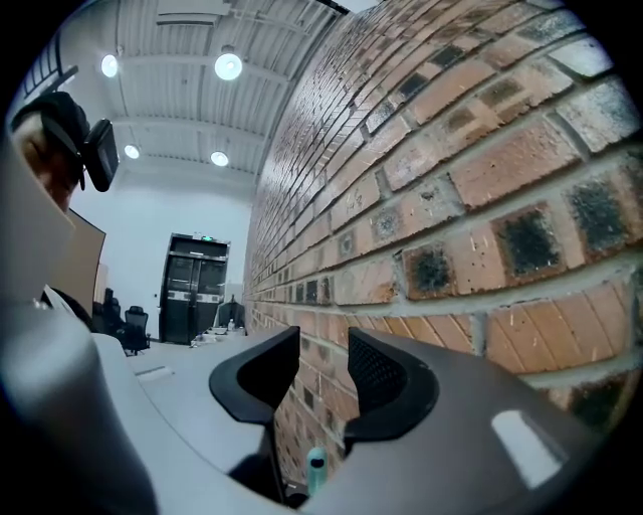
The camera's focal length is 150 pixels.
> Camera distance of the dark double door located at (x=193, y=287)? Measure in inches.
140.6 inches
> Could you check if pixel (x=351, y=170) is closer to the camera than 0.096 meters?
no
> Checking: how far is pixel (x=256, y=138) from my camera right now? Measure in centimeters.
360.6 centimeters
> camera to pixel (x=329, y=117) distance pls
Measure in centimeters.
34.6 centimeters
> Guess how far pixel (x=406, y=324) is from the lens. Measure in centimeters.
12.8 centimeters
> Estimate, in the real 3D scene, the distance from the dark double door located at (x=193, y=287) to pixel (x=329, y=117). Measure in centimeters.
517.9 centimeters
